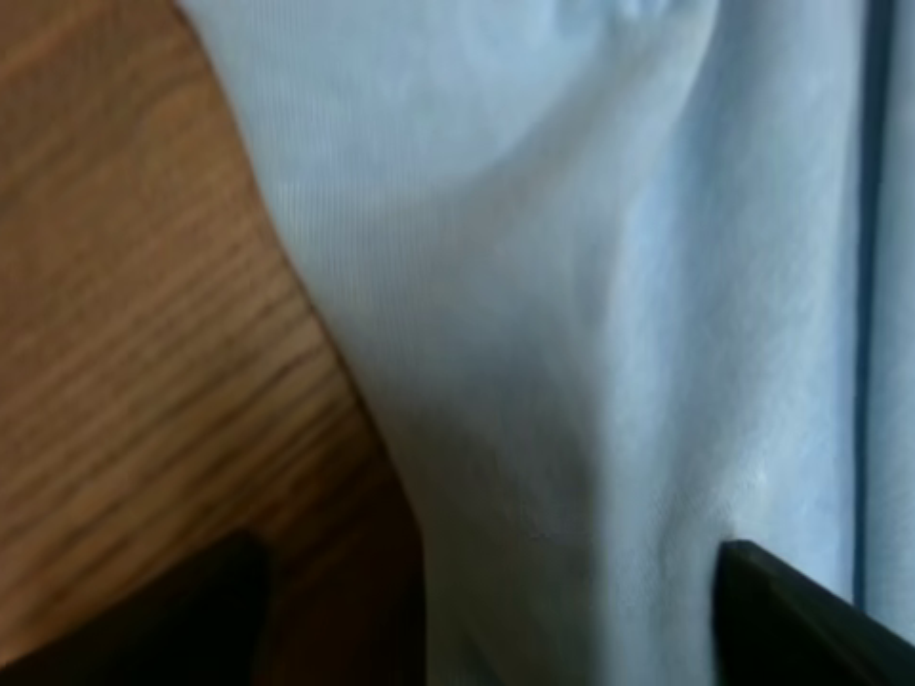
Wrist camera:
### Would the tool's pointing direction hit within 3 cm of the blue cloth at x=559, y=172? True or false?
false

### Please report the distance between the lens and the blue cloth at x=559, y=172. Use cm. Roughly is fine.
11 cm

